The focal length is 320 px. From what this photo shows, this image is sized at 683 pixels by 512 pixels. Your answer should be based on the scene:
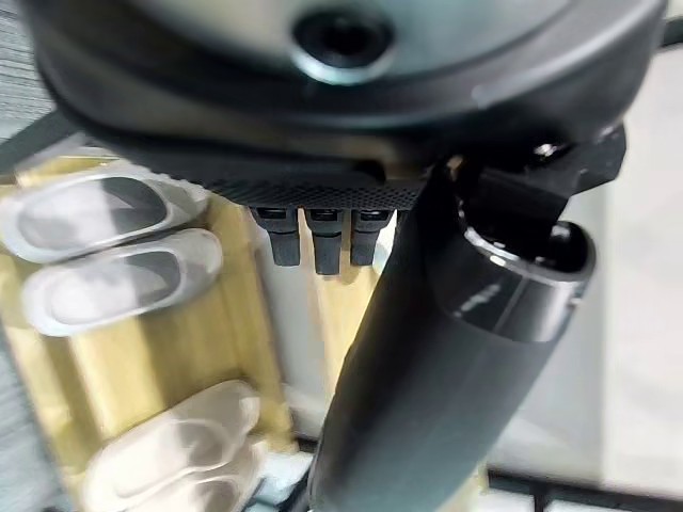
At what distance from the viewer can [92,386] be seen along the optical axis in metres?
0.393

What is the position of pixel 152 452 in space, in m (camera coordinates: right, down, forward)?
(-0.269, 0.241, 0.425)

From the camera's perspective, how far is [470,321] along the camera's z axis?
5.4 cm

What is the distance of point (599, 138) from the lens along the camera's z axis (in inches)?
2.22

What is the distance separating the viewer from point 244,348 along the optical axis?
595 mm

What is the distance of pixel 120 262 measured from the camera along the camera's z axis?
39.1 cm

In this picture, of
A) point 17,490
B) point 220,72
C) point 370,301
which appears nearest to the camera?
point 220,72

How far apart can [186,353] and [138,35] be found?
0.539 meters

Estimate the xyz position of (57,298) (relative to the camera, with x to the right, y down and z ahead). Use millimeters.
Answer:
(-327, 32, 351)

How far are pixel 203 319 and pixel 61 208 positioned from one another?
24.5cm

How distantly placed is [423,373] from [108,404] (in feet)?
1.633

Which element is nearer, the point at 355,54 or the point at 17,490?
the point at 355,54

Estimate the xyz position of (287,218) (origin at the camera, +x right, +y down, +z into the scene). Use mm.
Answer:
(-27, -20, 124)

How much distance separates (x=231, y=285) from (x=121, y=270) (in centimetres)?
19.5

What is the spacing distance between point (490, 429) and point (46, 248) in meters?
0.451

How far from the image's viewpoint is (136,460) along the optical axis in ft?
1.344

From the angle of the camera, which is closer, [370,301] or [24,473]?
[370,301]

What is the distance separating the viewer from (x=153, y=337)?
1.496 feet

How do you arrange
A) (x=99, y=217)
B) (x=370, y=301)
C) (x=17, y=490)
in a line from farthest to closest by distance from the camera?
(x=17, y=490)
(x=99, y=217)
(x=370, y=301)

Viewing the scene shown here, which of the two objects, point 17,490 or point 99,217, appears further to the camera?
point 17,490

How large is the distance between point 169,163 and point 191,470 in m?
0.541

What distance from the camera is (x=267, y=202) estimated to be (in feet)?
0.277

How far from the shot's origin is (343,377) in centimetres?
7.9
